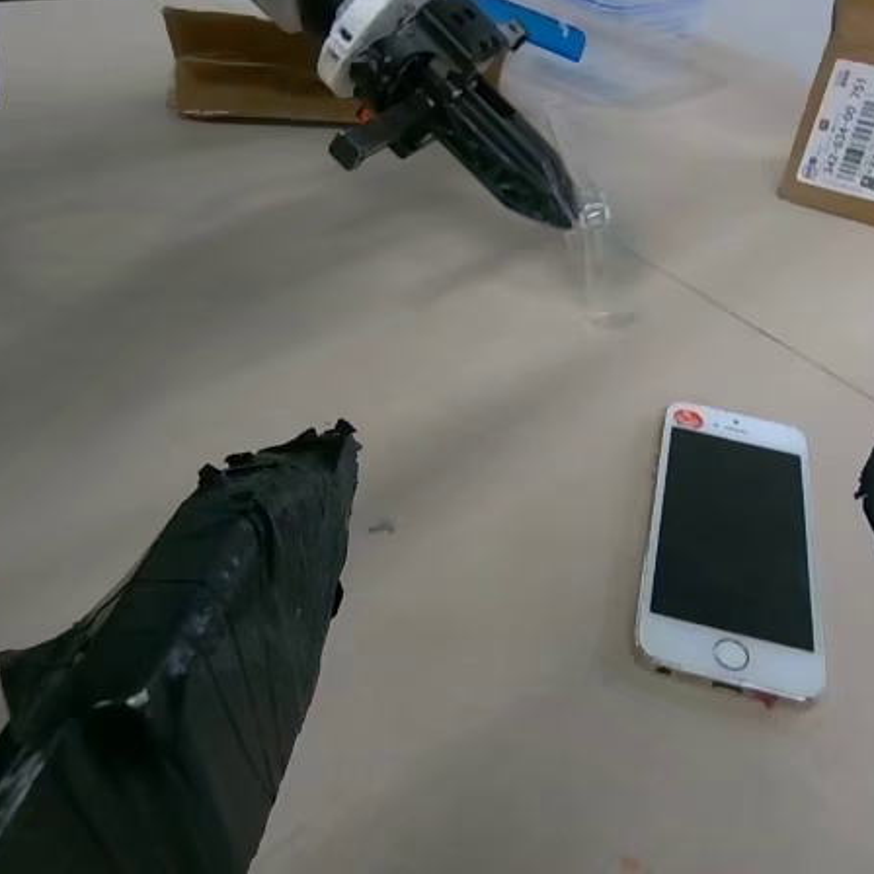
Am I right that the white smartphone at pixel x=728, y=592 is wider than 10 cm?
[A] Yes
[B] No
[B]

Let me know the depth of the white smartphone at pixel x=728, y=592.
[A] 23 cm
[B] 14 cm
[A]

